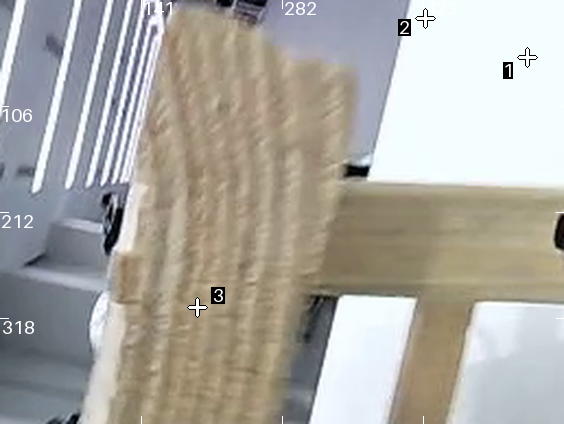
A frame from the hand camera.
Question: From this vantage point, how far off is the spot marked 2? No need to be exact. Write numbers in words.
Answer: seventy-seven centimetres

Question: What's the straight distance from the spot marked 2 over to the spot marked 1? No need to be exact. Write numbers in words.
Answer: twenty-nine centimetres

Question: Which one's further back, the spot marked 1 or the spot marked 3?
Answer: the spot marked 1

